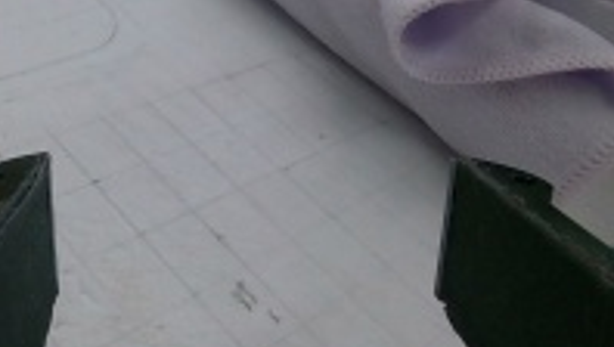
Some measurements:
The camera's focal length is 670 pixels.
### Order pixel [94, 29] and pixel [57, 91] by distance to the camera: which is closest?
Pixel [57, 91]

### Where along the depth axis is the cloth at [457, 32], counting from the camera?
24.4 cm

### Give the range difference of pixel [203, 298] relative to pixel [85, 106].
-4.1 cm

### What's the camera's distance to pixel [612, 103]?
23.3 cm

